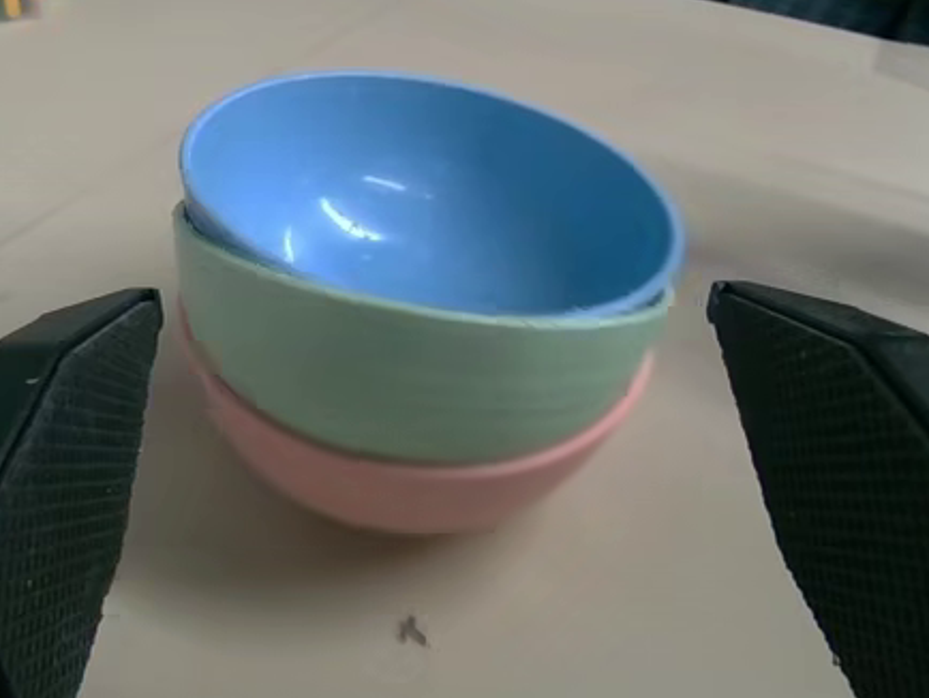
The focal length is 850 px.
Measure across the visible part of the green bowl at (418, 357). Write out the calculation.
Physical size ≈ 11.0 cm
Opposite edges: (186, 315), (624, 395)
Apparent size = sqrt((624 - 186)^2 + (395 - 315)^2) = 445 px
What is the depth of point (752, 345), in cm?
9.5
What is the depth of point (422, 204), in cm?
29.1
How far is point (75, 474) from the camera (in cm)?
7.6
